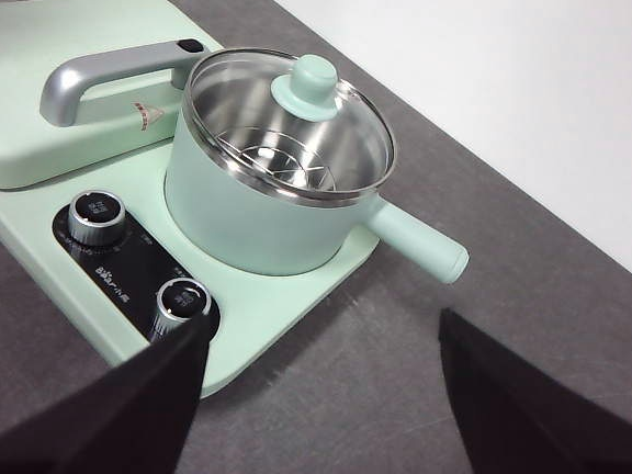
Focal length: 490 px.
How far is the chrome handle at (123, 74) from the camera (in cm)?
36.6
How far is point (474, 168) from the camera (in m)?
0.703
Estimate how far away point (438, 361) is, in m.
0.444
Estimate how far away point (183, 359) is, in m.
0.103
